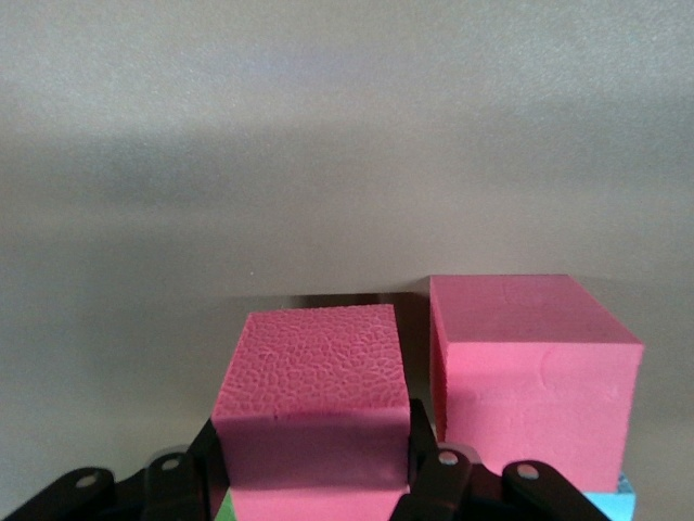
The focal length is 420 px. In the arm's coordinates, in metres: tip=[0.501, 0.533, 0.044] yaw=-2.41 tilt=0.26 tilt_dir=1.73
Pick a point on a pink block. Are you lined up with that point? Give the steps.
Pink block: pixel (311, 411)
Spot straight below the gripper: (321, 415)
Error right in the image ~ 0.004 m
Error up in the image ~ 0.026 m
Image right, in the arm's axes = (cos(yaw), sin(yaw)) = (cos(-2.41), sin(-2.41)) = (-0.744, -0.668)
Image up, in the arm's axes = (-sin(yaw), cos(yaw)) = (0.668, -0.744)
Move = error right * image right + error up * image up = 0.004 * (-0.744, -0.668) + 0.026 * (0.668, -0.744) = (0.014, -0.022) m
Goal = tip + move = (0.501, 0.533) + (0.014, -0.022) = (0.515, 0.511) m
Distance to move = sqrt(0.014**2 + (-0.022)**2) = 0.026 m
Lined up (within 0.02 m)? 0.026 >= 0.02, so no
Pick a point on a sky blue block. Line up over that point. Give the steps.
Sky blue block: pixel (618, 505)
Spot straight below the gripper: (321, 415)
Error right in the image ~ 0.110 m
Error up in the image ~ -0.022 m
Image right, in the arm's axes = (cos(yaw), sin(yaw)) = (cos(-2.41), sin(-2.41)) = (-0.744, -0.668)
Image up, in the arm's axes = (-sin(yaw), cos(yaw)) = (0.668, -0.744)
Move = error right * image right + error up * image up = 0.110 * (-0.744, -0.668) + (-0.022) * (0.668, -0.744) = (-0.097, -0.057) m
Goal = tip + move = (0.501, 0.533) + (-0.097, -0.057) = (0.404, 0.476) m
Distance to move = sqrt((-0.097)**2 + (-0.057)**2) = 0.113 m
Lined up before the move (within 0.02 m)? 0.113 >= 0.02, so no
